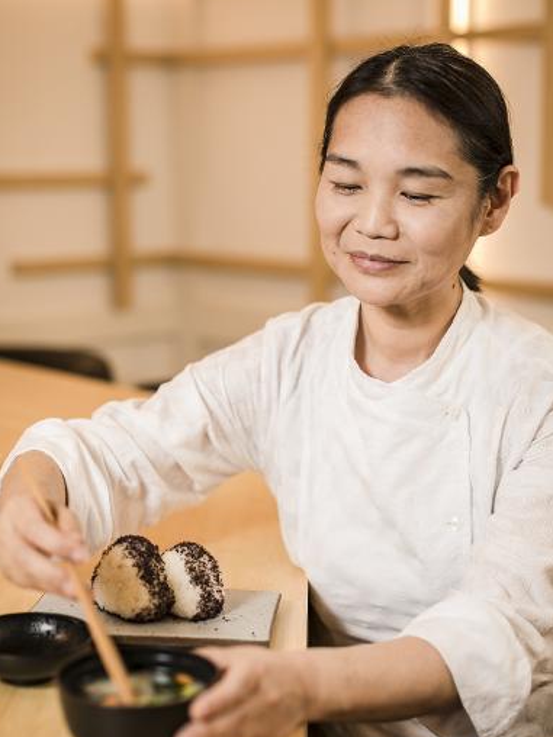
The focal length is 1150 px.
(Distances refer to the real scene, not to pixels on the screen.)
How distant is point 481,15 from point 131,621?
3.58 metres

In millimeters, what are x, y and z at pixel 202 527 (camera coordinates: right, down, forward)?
(-125, 269, 1951)

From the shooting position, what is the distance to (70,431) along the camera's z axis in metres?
1.73

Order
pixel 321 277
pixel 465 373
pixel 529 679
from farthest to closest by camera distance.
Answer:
pixel 321 277 → pixel 465 373 → pixel 529 679

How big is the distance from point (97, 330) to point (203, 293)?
0.58 meters

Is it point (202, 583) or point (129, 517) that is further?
point (129, 517)

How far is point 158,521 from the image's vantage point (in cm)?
187

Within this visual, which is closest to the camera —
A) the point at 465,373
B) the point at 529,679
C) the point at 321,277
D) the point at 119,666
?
the point at 119,666

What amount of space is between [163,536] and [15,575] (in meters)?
0.53

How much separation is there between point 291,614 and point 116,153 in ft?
14.0

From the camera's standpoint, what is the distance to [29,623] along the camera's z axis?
4.43 feet

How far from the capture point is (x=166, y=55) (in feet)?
18.5

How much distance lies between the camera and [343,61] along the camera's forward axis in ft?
16.4

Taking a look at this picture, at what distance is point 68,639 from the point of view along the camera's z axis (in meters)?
1.31

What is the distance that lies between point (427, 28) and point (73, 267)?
6.67 ft

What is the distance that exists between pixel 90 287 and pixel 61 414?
9.87 ft

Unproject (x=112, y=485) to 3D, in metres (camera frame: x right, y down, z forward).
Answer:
(-0.25, 0.18, 1.73)

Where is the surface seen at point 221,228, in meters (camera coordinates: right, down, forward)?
(-0.27, -0.70, 5.73)

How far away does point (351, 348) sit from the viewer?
1757 mm

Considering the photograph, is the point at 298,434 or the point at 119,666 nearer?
the point at 119,666

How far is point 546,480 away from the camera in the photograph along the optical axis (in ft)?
4.95

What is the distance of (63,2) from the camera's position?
5.31 meters

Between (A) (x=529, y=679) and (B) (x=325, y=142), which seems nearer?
(A) (x=529, y=679)
